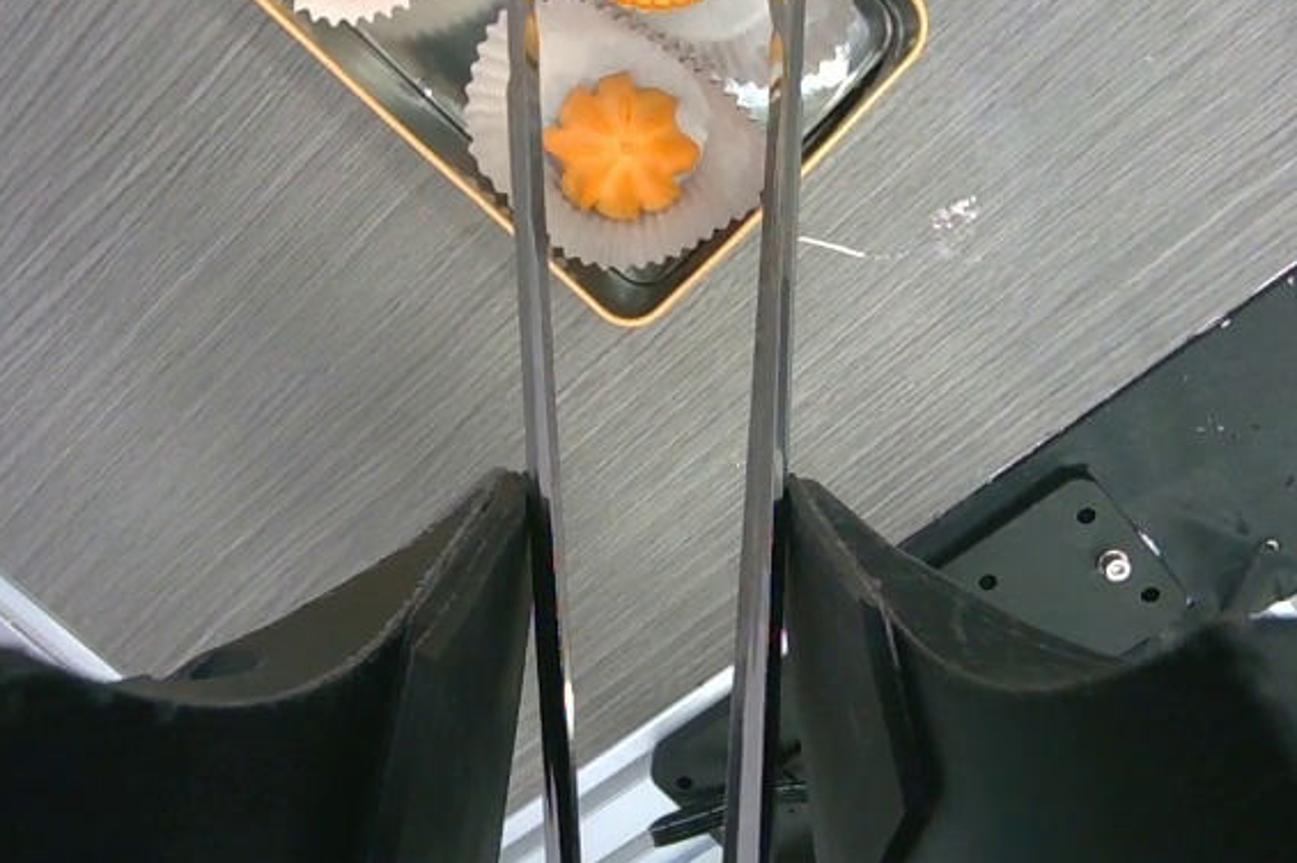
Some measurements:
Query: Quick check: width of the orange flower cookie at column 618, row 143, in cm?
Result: Around 3.7 cm.
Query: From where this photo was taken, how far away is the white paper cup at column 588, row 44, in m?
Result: Around 0.259 m.
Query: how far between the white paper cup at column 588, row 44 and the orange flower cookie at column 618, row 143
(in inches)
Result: Around 1.1 in.
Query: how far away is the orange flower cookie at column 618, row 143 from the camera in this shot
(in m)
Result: Around 0.265 m.
